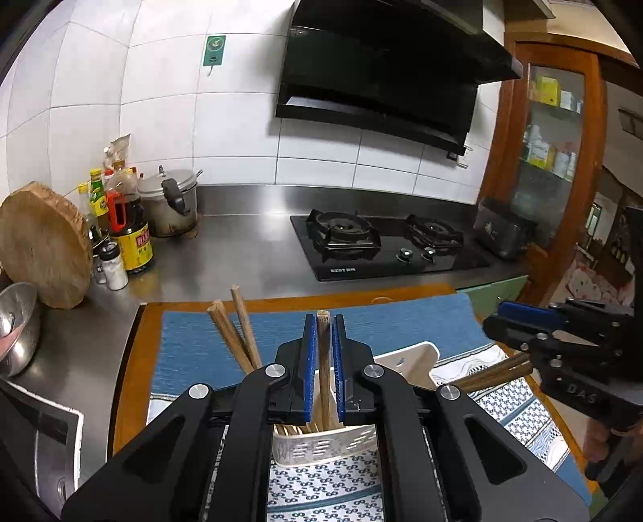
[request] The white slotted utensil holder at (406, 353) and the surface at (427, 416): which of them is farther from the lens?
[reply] the white slotted utensil holder at (406, 353)
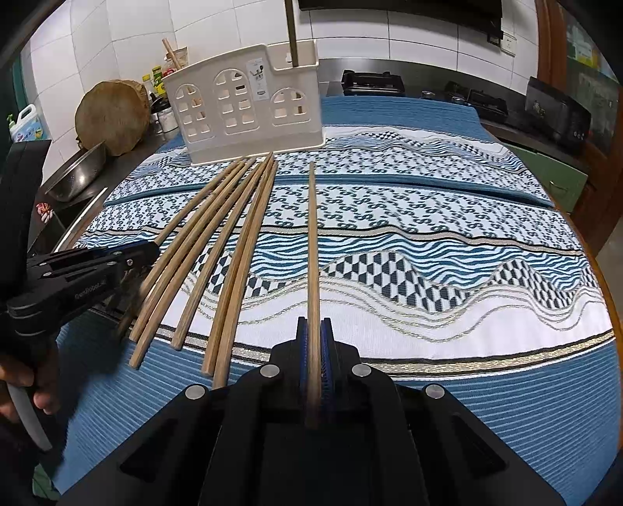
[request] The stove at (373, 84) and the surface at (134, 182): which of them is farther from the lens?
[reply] the stove at (373, 84)
